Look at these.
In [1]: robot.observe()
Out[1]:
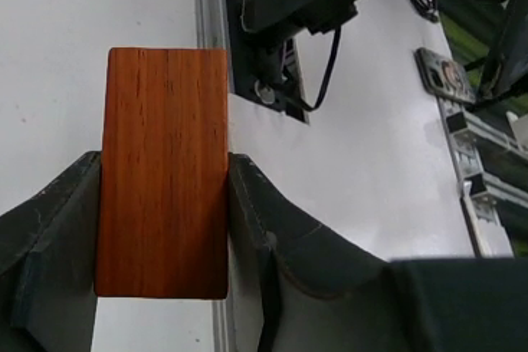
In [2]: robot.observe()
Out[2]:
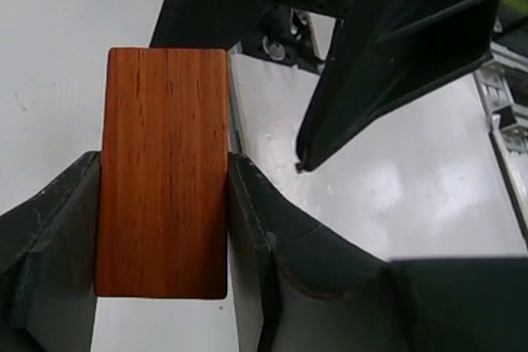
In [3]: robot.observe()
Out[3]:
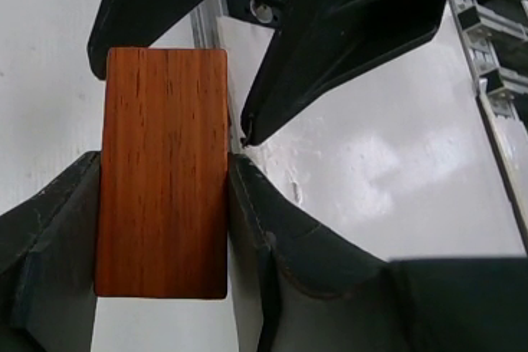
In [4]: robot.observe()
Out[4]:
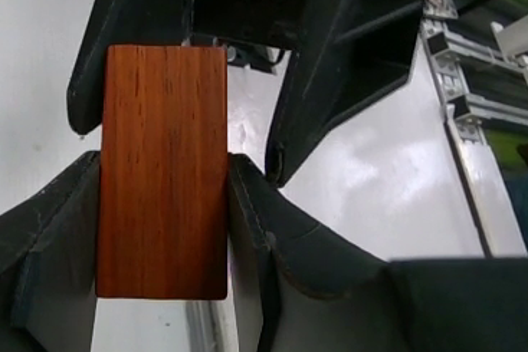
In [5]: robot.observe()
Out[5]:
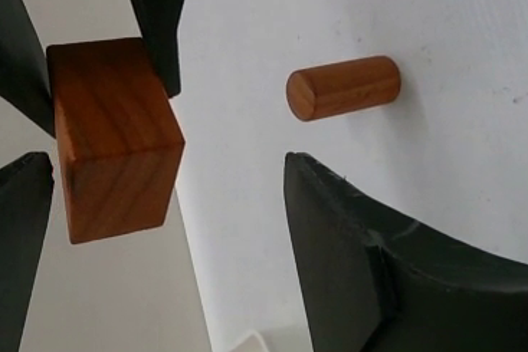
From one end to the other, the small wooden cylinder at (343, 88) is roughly 6.5cm.
